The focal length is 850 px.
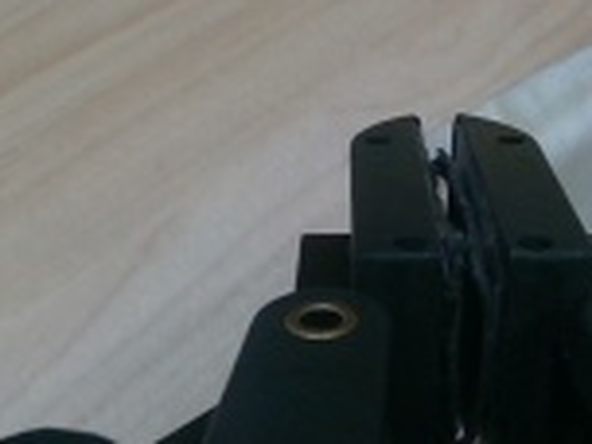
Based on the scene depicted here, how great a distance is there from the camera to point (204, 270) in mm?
186

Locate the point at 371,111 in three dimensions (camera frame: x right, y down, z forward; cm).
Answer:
(1.9, -2.7, 20.1)

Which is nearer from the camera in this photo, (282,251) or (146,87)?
(282,251)

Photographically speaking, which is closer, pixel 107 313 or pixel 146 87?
pixel 107 313

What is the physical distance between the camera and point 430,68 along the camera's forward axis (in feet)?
0.673

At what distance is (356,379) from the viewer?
0.069 m

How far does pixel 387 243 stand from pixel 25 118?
0.476 feet

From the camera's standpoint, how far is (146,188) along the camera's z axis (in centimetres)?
19.6

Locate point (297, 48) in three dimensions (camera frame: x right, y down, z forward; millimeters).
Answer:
(1, -43, 211)

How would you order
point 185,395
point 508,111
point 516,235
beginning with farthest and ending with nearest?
point 508,111
point 185,395
point 516,235

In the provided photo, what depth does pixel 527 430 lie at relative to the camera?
0.082 metres

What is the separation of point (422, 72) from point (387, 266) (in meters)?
0.131

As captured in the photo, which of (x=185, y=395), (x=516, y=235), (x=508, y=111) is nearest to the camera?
(x=516, y=235)

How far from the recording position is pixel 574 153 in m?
0.192

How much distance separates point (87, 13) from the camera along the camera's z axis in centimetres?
22.1

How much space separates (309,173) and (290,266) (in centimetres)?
2.4

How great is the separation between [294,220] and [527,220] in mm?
107

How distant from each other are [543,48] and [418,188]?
12.7 cm

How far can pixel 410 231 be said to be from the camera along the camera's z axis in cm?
8.7

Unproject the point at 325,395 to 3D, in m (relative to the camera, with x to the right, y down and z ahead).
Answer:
(0.002, 0.014, 0.067)

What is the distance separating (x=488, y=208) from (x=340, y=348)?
0.027 metres

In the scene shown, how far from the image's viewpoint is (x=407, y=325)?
0.273 feet
